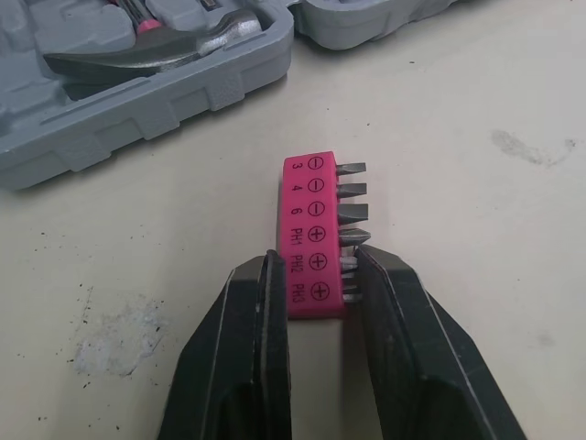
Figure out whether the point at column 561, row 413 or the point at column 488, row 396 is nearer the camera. the point at column 488, row 396
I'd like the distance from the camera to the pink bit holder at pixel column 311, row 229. 96 mm
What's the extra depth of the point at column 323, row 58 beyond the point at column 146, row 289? 45 mm
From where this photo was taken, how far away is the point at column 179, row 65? 122 mm
